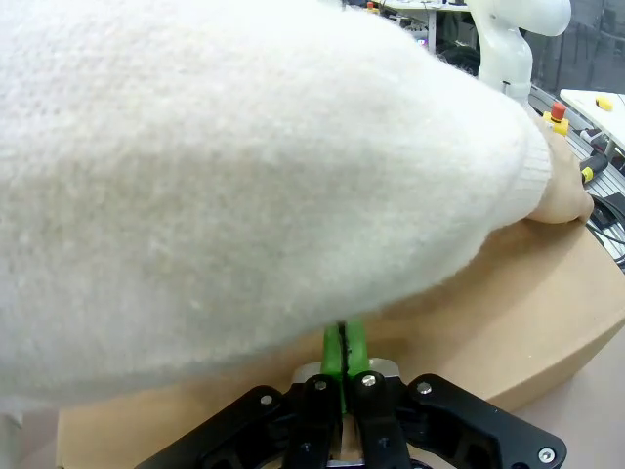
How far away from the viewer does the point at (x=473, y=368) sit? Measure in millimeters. That's 150 millimeters.
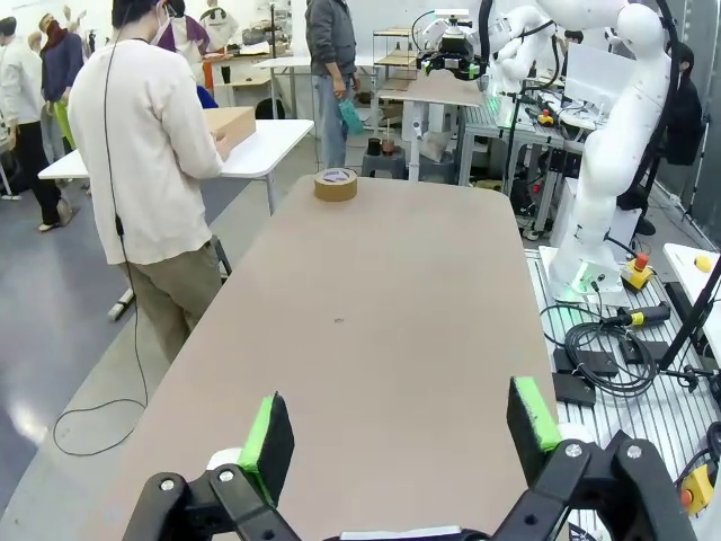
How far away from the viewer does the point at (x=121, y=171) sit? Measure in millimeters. That's 876 millimeters.
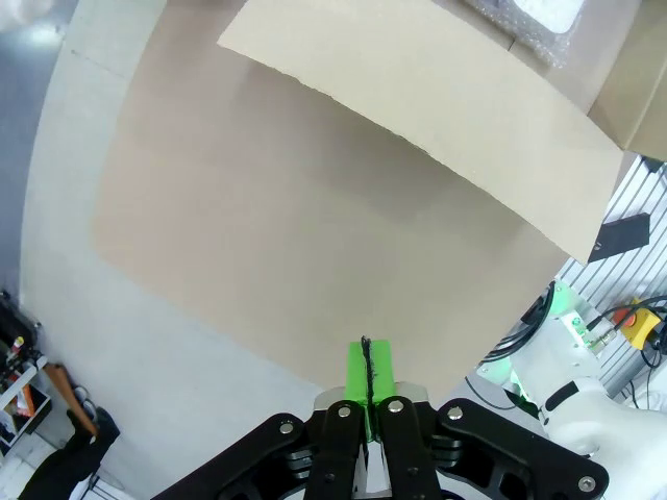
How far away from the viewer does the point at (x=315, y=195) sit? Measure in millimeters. That's 423 millimeters.
